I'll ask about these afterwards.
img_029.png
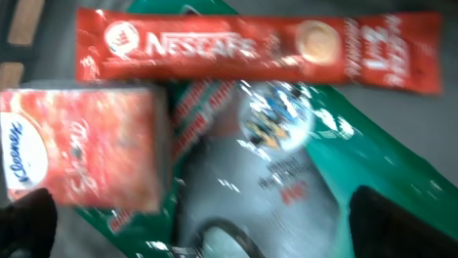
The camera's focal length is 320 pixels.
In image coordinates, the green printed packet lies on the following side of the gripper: right.
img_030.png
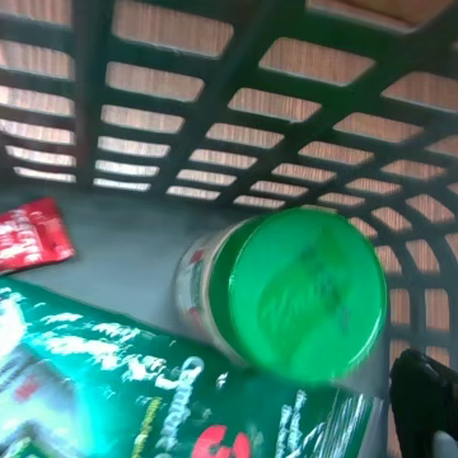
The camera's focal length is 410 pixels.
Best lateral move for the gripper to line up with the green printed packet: left.
